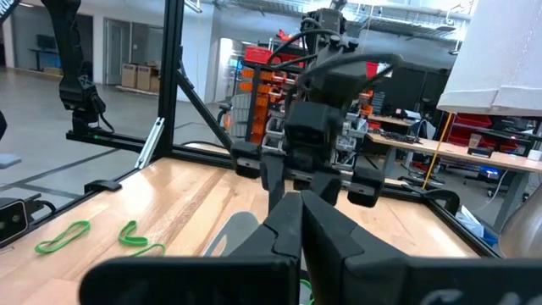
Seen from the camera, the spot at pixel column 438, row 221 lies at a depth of 0.6 m.
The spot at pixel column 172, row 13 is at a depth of 0.6 m.
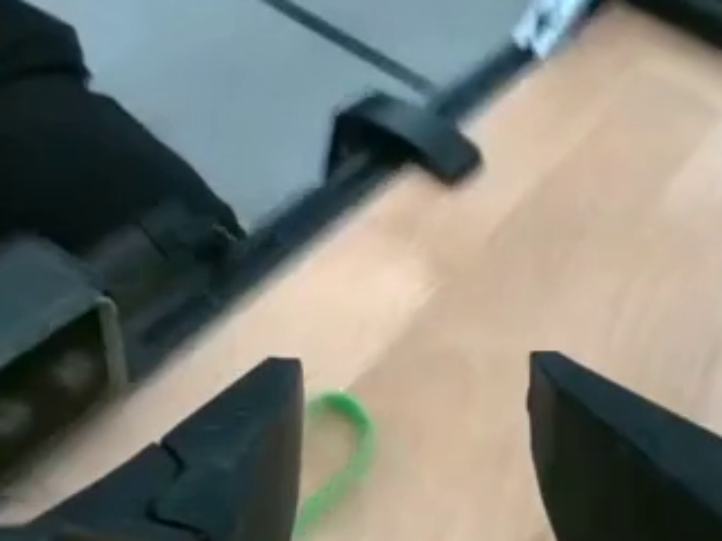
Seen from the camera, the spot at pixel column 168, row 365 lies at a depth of 0.2 m.
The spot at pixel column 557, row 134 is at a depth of 0.3 m.
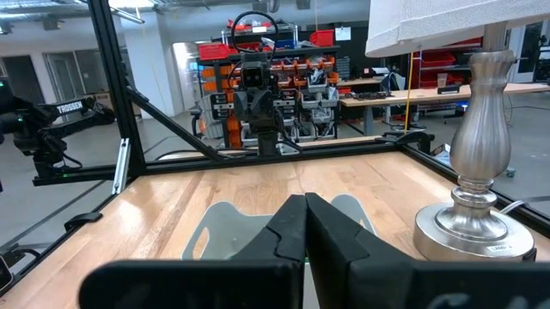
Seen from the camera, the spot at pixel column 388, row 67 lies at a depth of 3.7 m.
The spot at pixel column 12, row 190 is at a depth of 3.0 m.
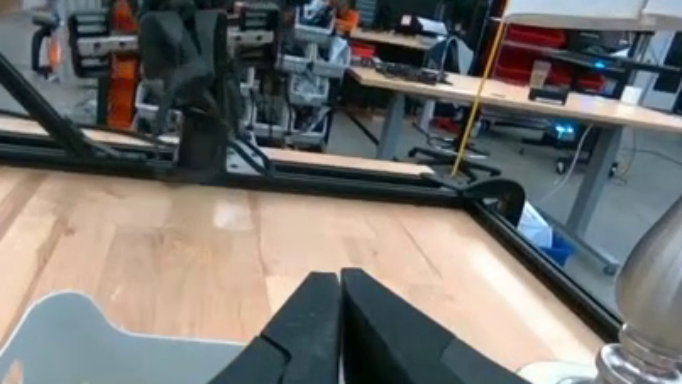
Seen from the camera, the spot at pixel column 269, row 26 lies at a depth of 0.5 m.
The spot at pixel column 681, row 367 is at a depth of 0.3 m.
